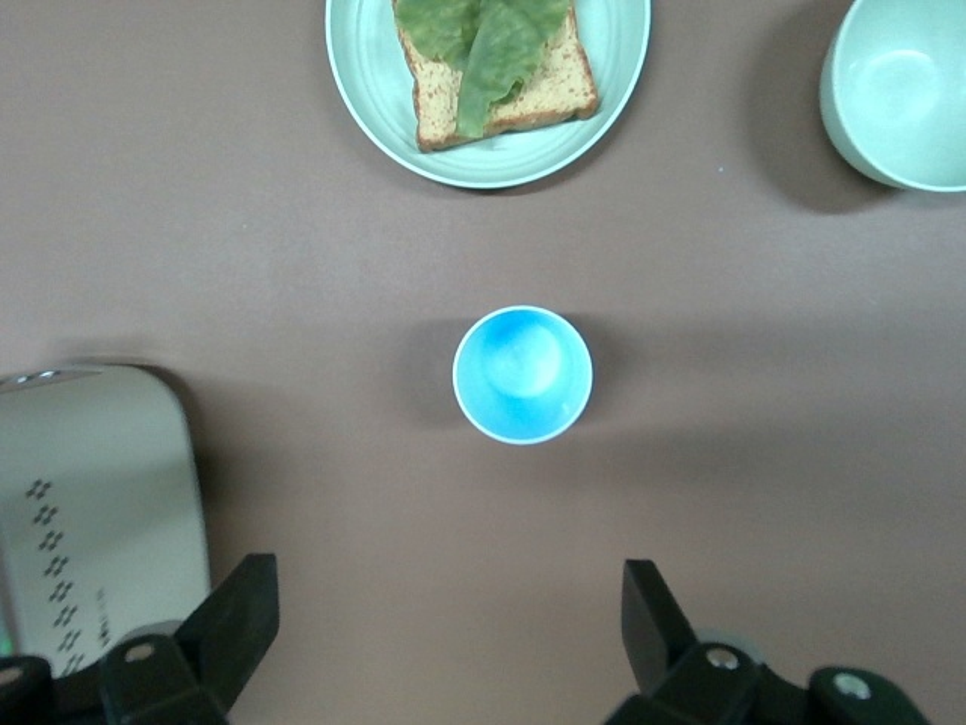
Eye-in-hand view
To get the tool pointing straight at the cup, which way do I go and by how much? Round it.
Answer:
right 4 cm, up 4 cm
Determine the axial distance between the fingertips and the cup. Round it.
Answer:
approx. 24 cm
